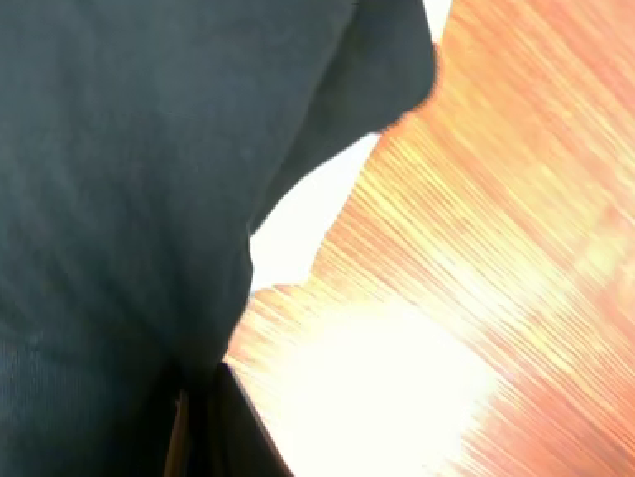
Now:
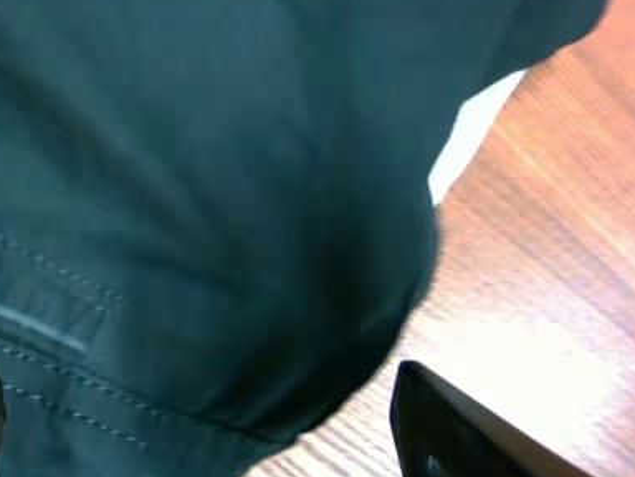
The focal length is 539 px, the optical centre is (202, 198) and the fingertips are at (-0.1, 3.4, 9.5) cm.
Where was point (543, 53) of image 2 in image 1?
[391, 118]
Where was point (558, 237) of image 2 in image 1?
[411, 268]
